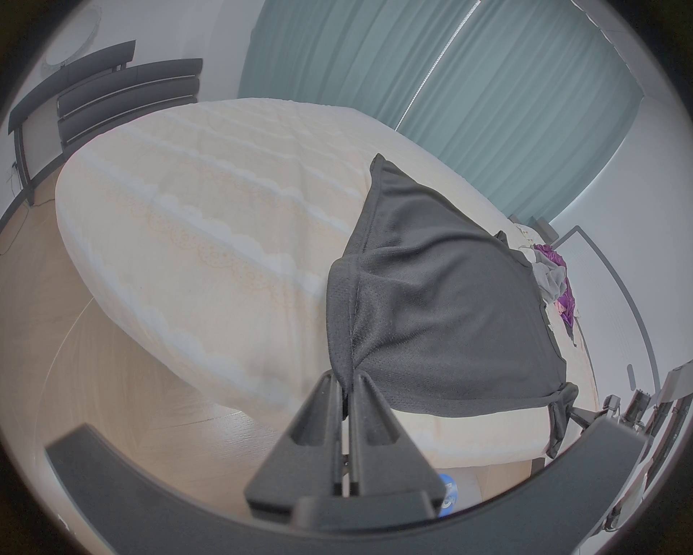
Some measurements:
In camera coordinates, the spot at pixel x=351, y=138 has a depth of three hundred eighty-seven millimetres.
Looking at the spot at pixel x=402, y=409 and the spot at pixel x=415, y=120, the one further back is the spot at pixel x=415, y=120.
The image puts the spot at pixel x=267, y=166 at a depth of one hundred eighty-eight millimetres.
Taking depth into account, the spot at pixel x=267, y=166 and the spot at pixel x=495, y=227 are seven hundred twenty-three millimetres apart.
